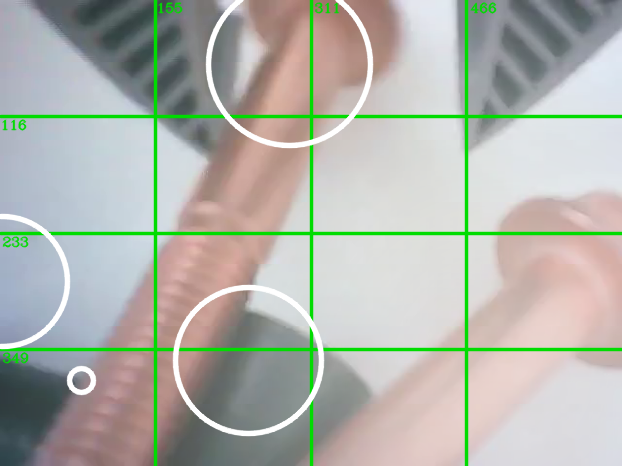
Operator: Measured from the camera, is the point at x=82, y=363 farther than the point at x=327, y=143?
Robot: Yes
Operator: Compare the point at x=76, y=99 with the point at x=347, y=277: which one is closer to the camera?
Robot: point at x=76, y=99
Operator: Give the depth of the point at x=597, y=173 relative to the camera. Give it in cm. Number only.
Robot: 13
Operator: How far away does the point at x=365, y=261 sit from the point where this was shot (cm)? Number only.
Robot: 14
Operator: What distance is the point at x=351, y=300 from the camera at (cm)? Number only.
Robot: 15
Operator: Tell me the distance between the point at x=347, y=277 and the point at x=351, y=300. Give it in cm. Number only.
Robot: 1
